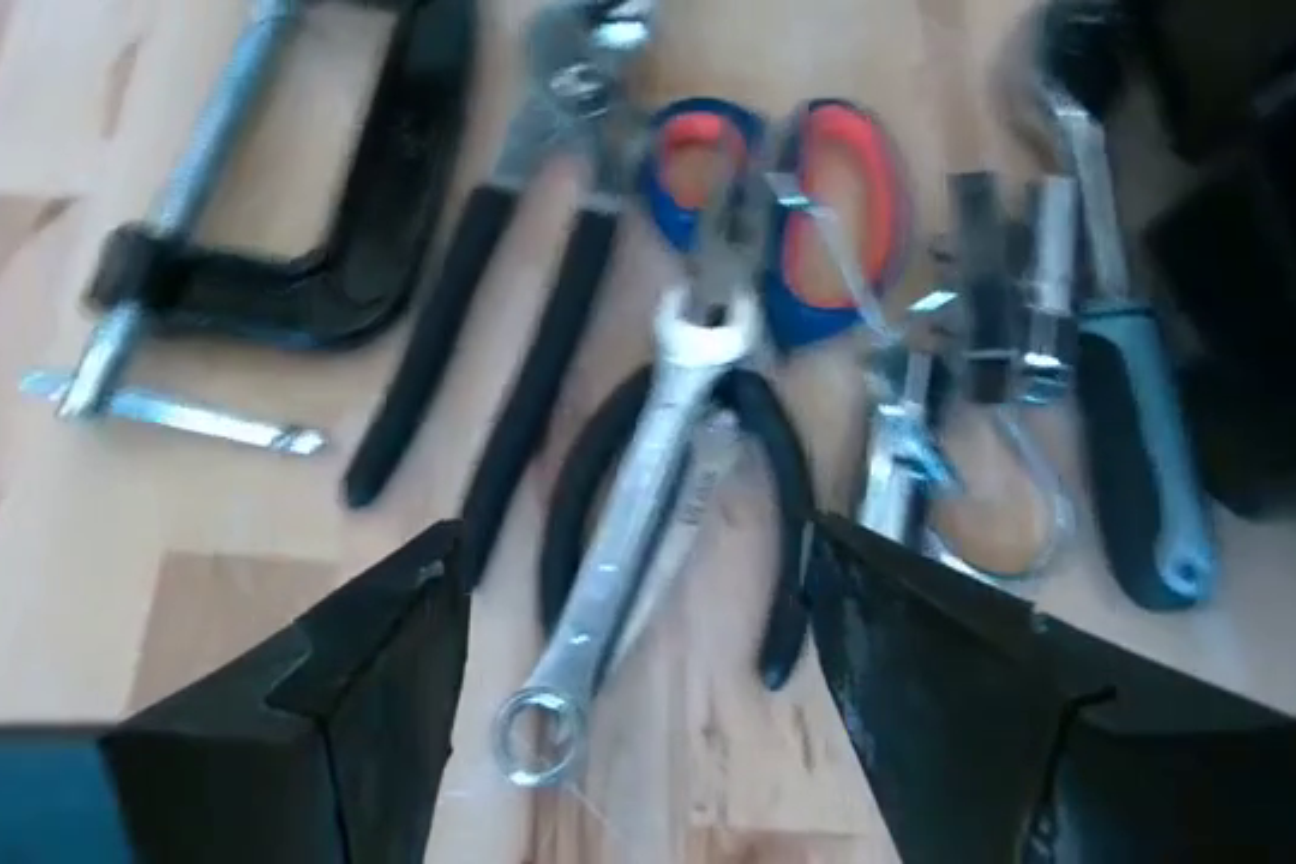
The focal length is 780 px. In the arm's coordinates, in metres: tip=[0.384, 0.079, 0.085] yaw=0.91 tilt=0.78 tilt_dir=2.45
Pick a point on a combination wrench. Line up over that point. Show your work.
Combination wrench: pixel (630, 572)
Where the gripper would land: (591, 645)
Gap right in the picture ≈ 0.009 m
Gap up in the picture ≈ 0.017 m
Picture right, in the arm's axes = (cos(yaw), sin(yaw)) = (cos(0.91), sin(0.91)) = (0.614, 0.790)
Picture up, in the arm's axes = (-sin(yaw), cos(yaw)) = (-0.790, 0.614)
Move = gap right × picture right + gap up × picture up = 0.009 × (0.614, 0.790) + 0.017 × (-0.790, 0.614) = (-0.008, 0.018) m
New position = tip + move = (0.384, 0.079) + (-0.008, 0.018) = (0.376, 0.097) m
Distance to move = √((-0.008)² + 0.018²) = 0.01970 m
Already lined up (within 0.02 m)? 0.01970 < 0.02, so yes
